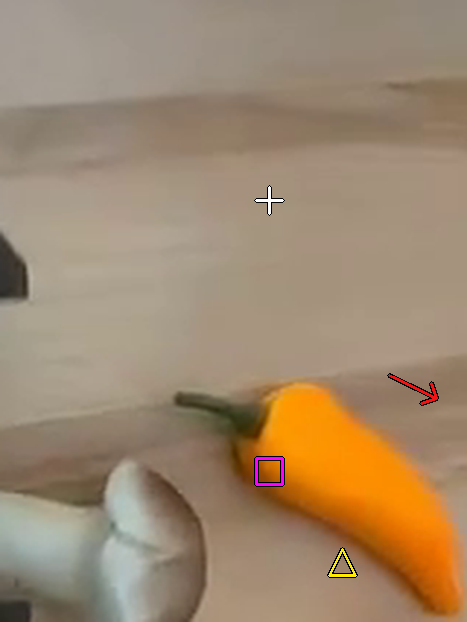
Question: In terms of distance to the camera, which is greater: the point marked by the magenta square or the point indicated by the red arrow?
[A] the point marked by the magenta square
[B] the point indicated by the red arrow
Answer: B

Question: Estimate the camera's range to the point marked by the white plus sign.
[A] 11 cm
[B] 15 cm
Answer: B

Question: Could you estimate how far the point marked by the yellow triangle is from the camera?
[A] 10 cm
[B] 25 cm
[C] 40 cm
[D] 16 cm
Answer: D

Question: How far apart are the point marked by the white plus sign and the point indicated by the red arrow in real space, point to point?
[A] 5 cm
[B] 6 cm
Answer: A

